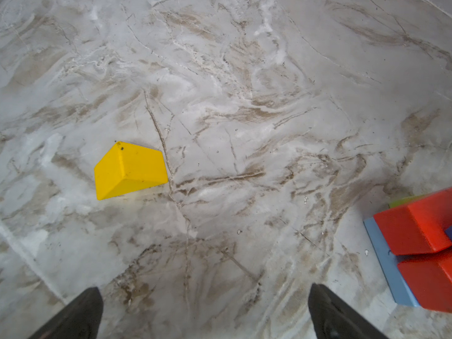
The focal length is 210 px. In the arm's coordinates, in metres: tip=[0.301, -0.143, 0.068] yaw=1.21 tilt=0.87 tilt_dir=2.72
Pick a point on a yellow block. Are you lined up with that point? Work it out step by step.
Yellow block: at (131, 169)
Spot straight below the gripper: (199, 292)
Gap right in the picture ~ -0.052 m
Gap up in the picture ~ 0.078 m
Picture right, in the arm's axes = (cos(yaw), sin(yaw)) = (cos(1.21), sin(1.21)) = (0.353, 0.936)
Picture up, in the arm's axes = (-sin(yaw), cos(yaw)) = (-0.936, 0.353)
Move = gap right * picture right + gap up * picture up = -0.052 * (0.353, 0.936) + 0.078 * (-0.936, 0.353) = (-0.091, -0.021) m
Goal = tip + move = (0.301, -0.143) + (-0.091, -0.021) = (0.210, -0.164) m
Length of the move = sqrt((-0.091)**2 + (-0.021)**2) = 0.093 m
Lined up (within 0.02 m)? 0.093 >= 0.02, so no
